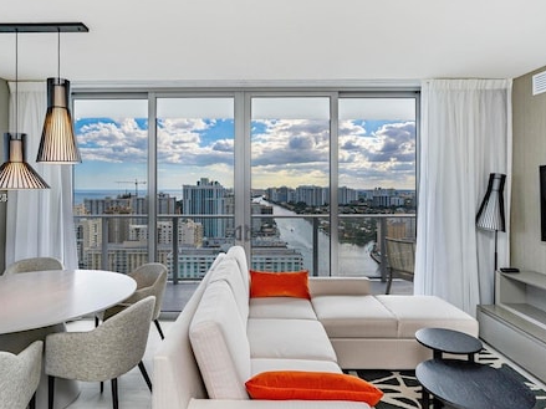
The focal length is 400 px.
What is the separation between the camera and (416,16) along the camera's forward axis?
280 cm

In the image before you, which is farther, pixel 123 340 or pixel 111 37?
pixel 111 37

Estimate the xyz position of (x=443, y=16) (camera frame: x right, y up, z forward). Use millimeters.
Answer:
(1151, 1280, 2810)

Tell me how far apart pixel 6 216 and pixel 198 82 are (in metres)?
2.55

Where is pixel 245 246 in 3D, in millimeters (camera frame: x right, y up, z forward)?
(-320, -477, 4566)

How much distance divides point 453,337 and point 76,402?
2.61m

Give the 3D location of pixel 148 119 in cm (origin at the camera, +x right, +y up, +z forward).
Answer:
(-142, 96, 447)

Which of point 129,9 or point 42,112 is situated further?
point 42,112

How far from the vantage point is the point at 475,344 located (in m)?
2.72

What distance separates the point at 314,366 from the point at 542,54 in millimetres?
3313

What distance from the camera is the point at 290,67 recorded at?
3882mm

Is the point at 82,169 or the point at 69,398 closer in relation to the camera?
the point at 69,398

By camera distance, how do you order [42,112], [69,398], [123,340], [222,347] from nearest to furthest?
[222,347] → [123,340] → [69,398] → [42,112]

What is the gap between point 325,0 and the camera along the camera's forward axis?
2527mm

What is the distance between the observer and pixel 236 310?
2.32m

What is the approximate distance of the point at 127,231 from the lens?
4698 millimetres

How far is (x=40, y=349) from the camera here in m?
2.02

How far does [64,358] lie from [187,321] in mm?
794

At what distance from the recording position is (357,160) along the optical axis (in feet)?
15.8

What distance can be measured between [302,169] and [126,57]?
2.22 meters

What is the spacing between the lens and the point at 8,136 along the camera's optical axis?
8.44 feet

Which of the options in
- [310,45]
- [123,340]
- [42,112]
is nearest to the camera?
[123,340]

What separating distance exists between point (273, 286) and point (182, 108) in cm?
228
